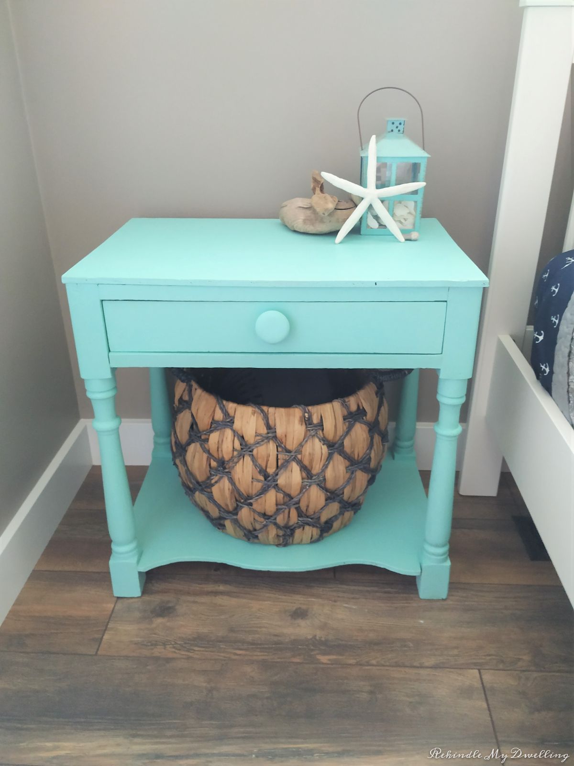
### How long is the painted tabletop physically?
2 ft.

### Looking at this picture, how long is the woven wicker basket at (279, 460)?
1 ft.

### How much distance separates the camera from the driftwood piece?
4 ft.

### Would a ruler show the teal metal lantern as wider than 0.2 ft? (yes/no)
Yes.

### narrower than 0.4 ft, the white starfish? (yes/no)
No.

